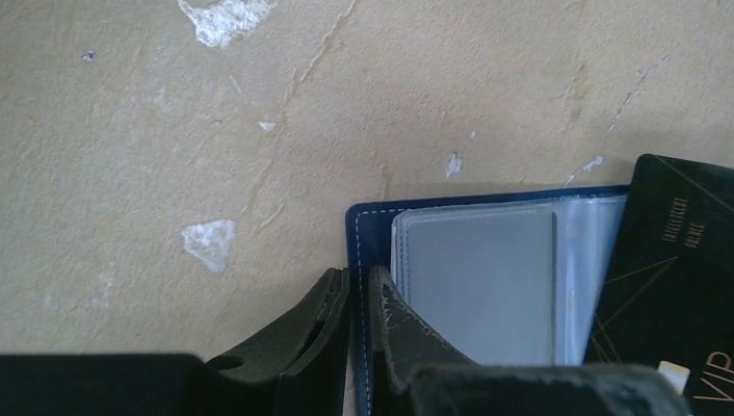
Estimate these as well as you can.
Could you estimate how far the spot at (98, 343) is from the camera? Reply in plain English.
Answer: Approximately 14.5 cm.
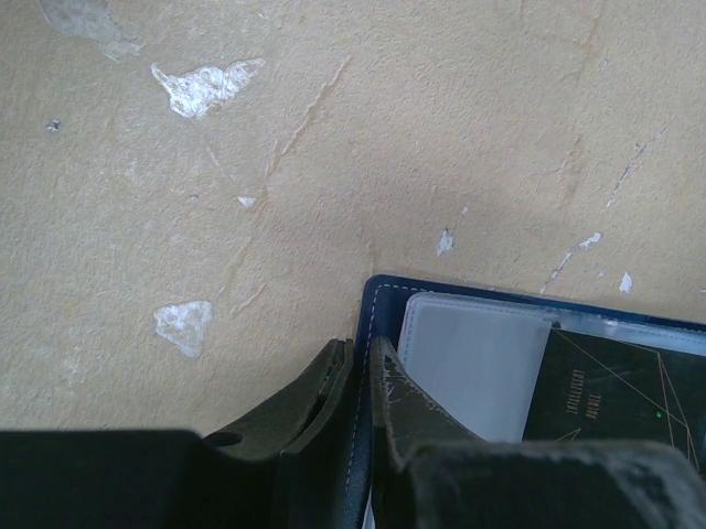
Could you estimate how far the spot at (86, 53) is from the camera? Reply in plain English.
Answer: Approximately 13.5 cm.
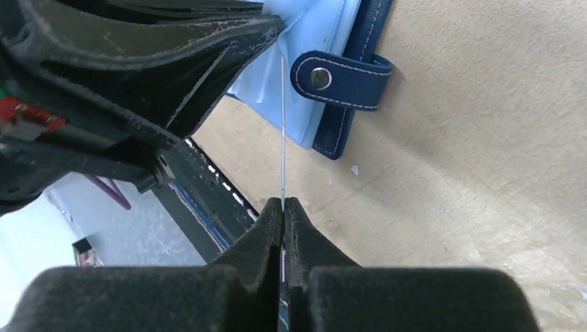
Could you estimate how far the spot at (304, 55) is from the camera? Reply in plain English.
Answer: Approximately 14.7 cm.
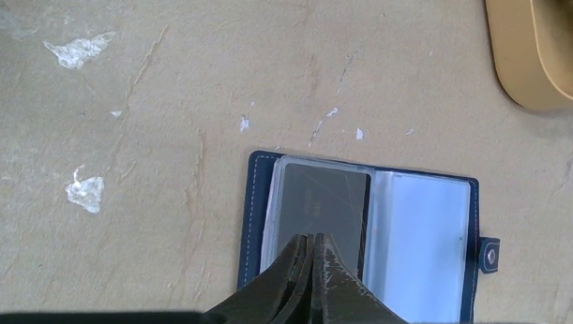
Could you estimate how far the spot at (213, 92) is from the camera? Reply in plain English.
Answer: Approximately 22.7 cm.
